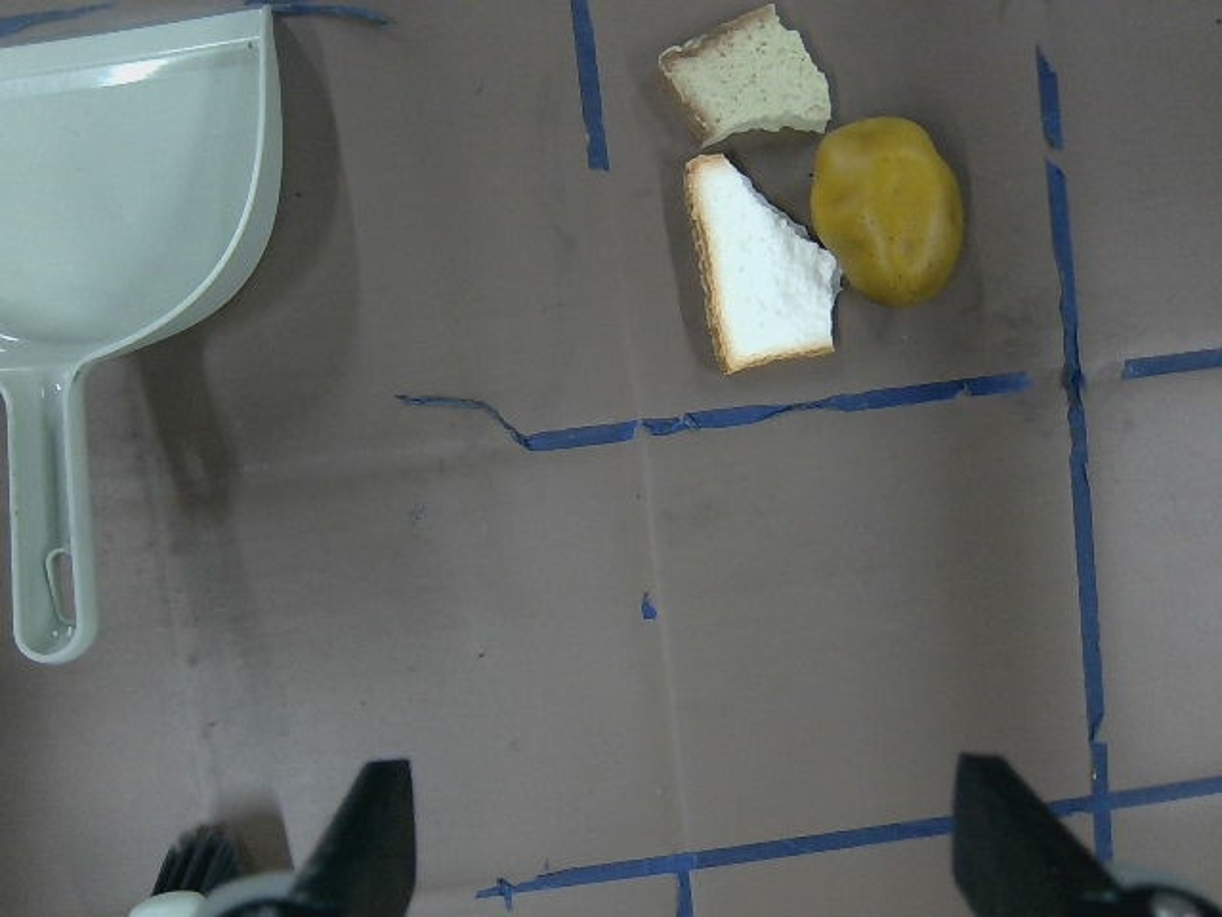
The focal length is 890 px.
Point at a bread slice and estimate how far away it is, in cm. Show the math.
Location: (770, 281)
Opposite edges: (700, 267), (818, 245)
Size in pixels = √((818 - 700)² + (267 - 245)²) = 120 px
Actual size ≈ 6.1 cm
Depth = focal length · actual size / size in pixels = 890 · 6.1 / 120 = 45.2 cm
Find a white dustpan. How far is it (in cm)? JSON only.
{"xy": [142, 132], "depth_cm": 44.2}
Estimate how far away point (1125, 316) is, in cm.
47.2
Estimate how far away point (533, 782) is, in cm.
48.1
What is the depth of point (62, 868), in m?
0.476
